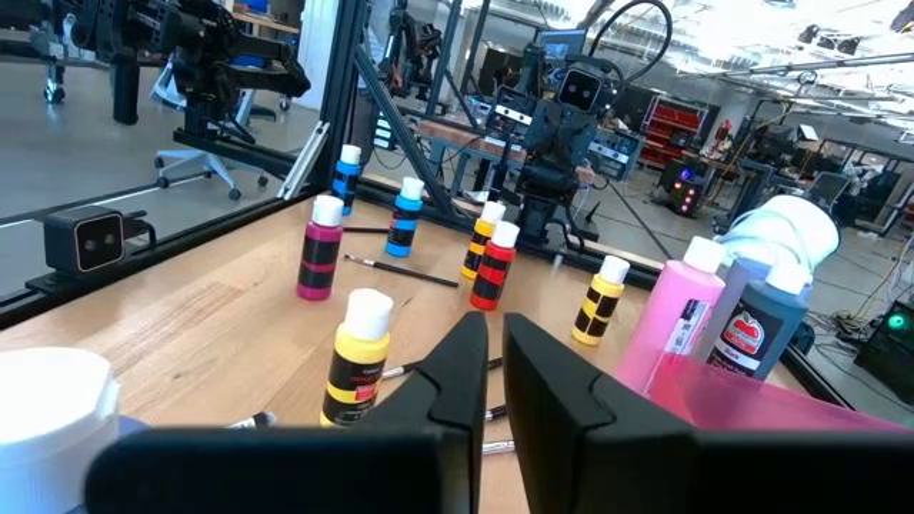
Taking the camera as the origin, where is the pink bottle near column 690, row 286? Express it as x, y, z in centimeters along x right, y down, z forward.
(19.3, 2.7, 37.7)
